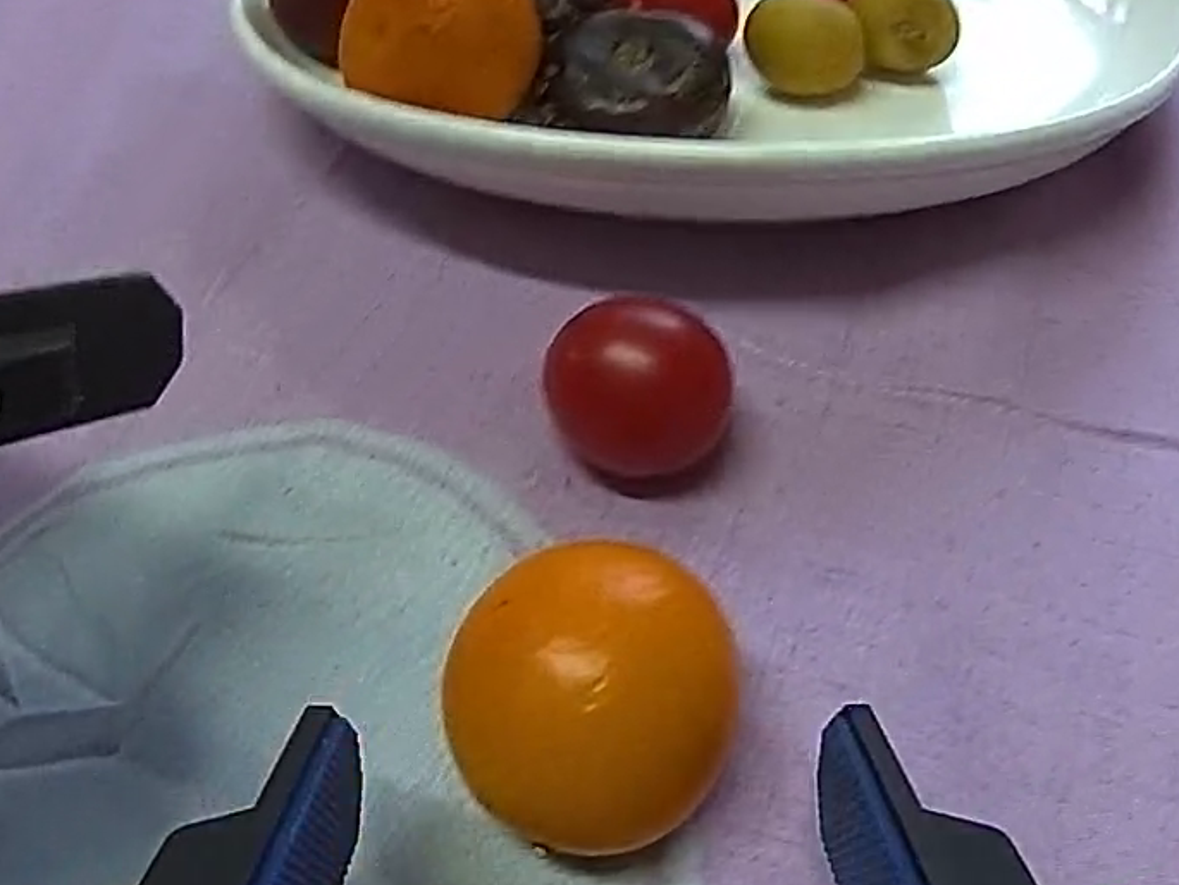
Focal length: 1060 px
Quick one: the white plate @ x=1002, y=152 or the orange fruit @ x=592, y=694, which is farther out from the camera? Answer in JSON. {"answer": "white plate"}
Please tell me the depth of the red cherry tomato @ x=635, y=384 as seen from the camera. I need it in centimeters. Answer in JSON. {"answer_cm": 15.9}
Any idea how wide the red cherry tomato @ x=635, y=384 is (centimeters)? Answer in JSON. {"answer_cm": 3.0}
